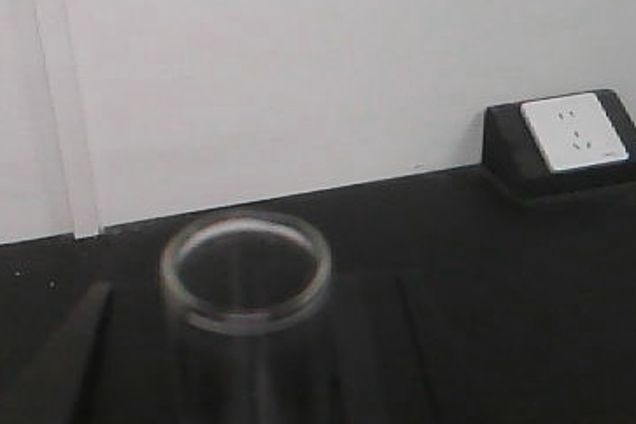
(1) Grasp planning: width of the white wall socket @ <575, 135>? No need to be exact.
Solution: approx. 8 cm
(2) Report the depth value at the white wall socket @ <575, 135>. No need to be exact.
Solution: approx. 89 cm
